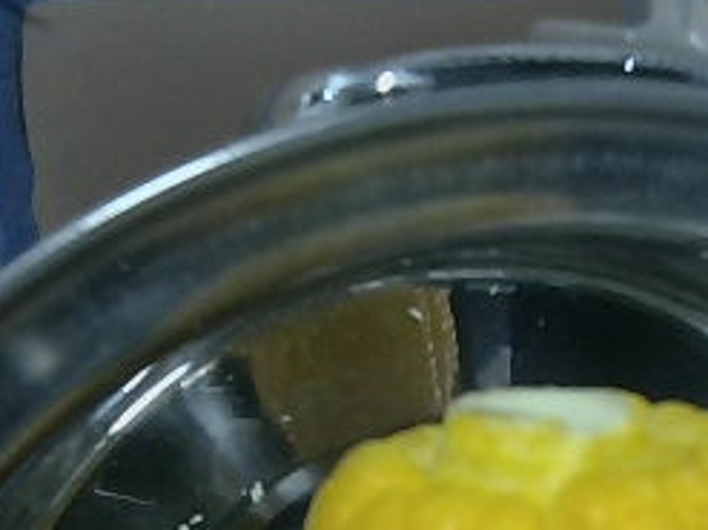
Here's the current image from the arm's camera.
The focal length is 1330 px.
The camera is 28.4 cm above the tabletop.
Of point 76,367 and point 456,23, point 456,23 is lower.
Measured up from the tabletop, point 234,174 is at 13.4 cm.
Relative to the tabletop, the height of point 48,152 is 0.0 cm.
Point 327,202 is 13.0 cm above the tabletop.
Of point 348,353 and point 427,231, point 348,353 is lower.
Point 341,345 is 5.6 cm above the tabletop.
